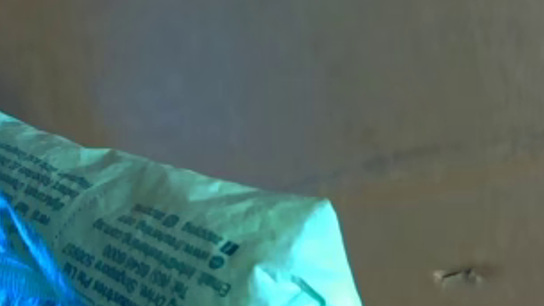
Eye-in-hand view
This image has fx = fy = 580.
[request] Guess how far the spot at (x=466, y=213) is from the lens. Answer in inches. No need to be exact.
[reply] 8 in.
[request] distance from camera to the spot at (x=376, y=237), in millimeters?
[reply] 205 mm.
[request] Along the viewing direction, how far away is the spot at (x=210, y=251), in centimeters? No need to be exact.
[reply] 8 cm.
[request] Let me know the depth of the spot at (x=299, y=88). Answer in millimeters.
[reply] 195 mm.
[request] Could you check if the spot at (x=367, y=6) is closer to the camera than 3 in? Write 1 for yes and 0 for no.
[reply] 0
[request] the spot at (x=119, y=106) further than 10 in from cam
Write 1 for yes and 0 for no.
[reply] 0
